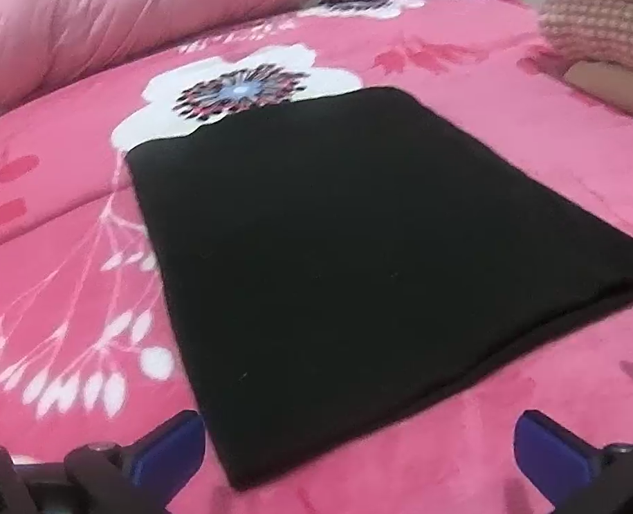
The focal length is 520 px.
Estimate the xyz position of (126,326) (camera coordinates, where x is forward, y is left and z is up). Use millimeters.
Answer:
(242, 94, -33)

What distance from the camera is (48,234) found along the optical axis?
1.079ft

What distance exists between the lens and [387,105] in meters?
0.383

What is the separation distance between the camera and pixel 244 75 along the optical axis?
0.524 m

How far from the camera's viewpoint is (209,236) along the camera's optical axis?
0.269 m

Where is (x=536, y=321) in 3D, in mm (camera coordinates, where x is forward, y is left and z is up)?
(202, -92, -26)

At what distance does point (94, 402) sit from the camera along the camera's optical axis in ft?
0.673

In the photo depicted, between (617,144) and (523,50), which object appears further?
(523,50)

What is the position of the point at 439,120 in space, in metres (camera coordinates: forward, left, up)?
(0.367, -0.089, 0.102)

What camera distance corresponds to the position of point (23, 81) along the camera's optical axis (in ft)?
1.793

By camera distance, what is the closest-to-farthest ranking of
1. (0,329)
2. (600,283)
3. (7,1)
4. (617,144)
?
1. (600,283)
2. (0,329)
3. (617,144)
4. (7,1)

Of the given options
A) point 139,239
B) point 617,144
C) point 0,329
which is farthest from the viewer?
point 617,144

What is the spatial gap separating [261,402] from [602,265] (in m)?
0.170

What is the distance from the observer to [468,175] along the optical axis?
296 millimetres

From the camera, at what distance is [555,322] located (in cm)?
20.6

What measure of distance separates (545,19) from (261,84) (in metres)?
0.305

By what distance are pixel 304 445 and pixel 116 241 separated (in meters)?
0.197

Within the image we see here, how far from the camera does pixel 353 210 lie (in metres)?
0.274

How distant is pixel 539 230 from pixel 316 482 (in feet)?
0.548

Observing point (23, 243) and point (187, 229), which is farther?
point (23, 243)

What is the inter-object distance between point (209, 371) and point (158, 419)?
0.029 meters

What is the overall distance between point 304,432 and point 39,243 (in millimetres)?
247

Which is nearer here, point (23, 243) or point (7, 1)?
point (23, 243)
